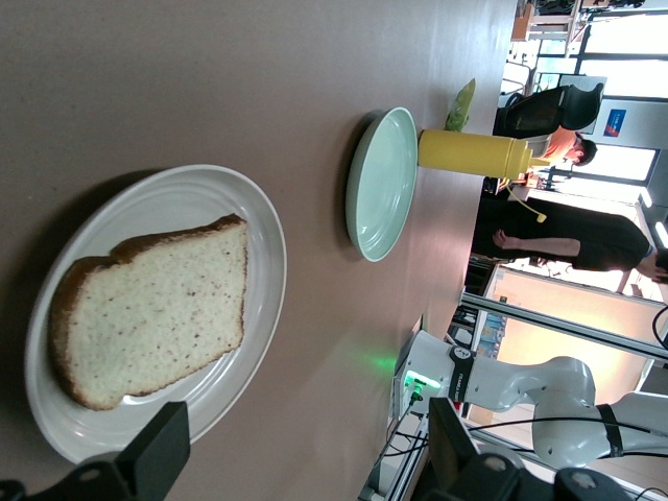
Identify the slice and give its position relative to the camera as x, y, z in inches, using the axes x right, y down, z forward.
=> (-4.5, 1.4, 9.4)
